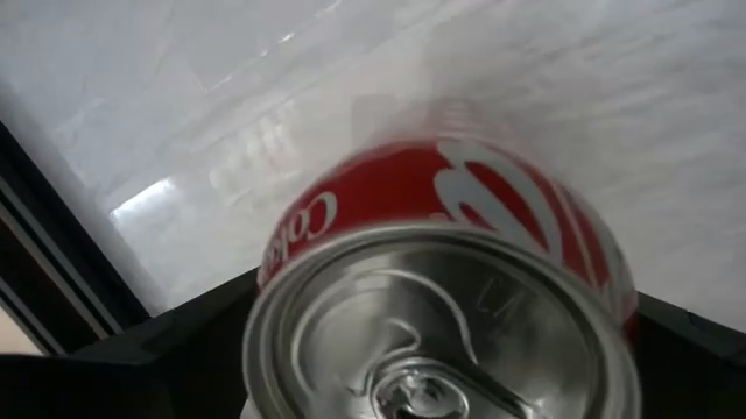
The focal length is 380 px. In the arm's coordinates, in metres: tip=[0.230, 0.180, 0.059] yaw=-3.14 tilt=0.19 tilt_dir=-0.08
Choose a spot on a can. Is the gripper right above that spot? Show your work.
Can: pixel (444, 310)
Going straight down, the gripper lands at: (426, 206)
Error right in the picture: about 0.010 m
Error up in the picture: about 0.016 m, ignoring height (the point only appears below the landing spot because of the viewpoint)
Picture right, in the arm's axes = (cos(yaw), sin(yaw)) = (cos(-3.14), sin(-3.14)) = (-1.000, -0.002)
Picture up, in the arm's axes = (-sin(yaw), cos(yaw)) = (0.002, -1.000)
Move = error right * picture right + error up * picture up = 0.010 * (-1.000, -0.002) + 0.016 * (0.002, -1.000) = (-0.010, -0.016) m
New position = tip + move = (0.230, 0.180) + (-0.010, -0.016) = (0.220, 0.164) m
Distance to move = sqrt((-0.010)^2 + (-0.016)^2) = 0.019 m
Lined up (within 0.02 m)? 0.019 < 0.02, so yes
